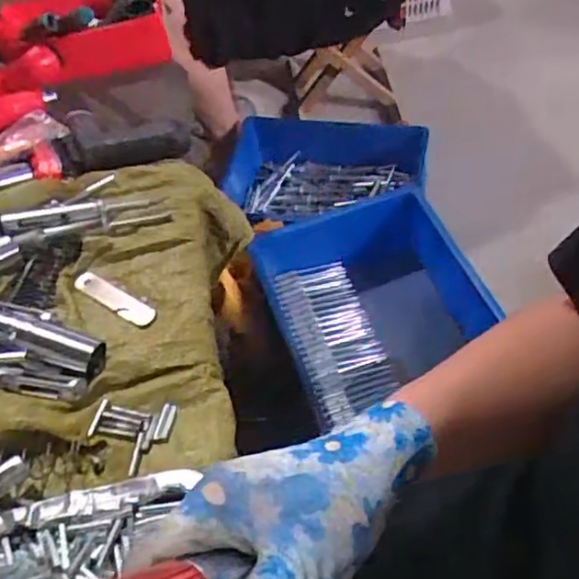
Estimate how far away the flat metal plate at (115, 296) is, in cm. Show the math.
Opposite edges: (77, 277), (153, 322)
Actual size ≈ 7.5 cm
Apparent size = √((153 − 77)² + (322 − 277)²) = 88 px
Focal length ≈ 640 px
Distance from the camera = focal length × actual size ÷ apparent size = 640 × 7.5 ÷ 88 = 54.5 cm
